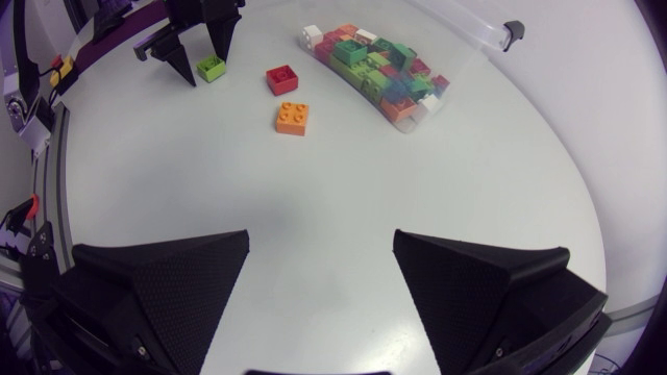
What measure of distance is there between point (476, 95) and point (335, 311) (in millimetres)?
419

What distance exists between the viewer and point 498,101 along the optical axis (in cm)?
36.2

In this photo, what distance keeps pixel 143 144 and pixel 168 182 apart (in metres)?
0.079

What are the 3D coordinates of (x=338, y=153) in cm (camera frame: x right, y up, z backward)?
(1.6, 2.4, -26.1)

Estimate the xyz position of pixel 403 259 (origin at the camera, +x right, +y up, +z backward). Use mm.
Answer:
(34, -36, -93)

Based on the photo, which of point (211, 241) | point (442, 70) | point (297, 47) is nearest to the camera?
point (211, 241)

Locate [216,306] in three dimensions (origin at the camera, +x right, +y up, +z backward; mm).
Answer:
(-39, -48, -70)

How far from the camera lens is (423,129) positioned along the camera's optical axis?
294 millimetres

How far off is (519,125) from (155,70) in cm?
68.0

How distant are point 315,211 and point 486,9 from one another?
0.345 m

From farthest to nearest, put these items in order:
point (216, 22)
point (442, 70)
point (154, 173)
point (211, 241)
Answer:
point (216, 22) → point (154, 173) → point (442, 70) → point (211, 241)

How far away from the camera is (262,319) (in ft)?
0.581

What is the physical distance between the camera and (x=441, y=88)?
19.5cm

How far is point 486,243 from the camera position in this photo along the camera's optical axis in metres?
0.230

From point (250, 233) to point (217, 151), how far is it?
0.102 metres

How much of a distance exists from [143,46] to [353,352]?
38.6 cm

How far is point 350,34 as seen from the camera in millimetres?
242

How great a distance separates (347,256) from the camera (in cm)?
21.2

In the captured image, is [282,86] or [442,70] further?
[282,86]

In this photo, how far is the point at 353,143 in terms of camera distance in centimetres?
27.0

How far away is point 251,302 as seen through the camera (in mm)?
183

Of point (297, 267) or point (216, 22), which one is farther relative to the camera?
point (216, 22)

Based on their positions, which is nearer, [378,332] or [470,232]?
[378,332]
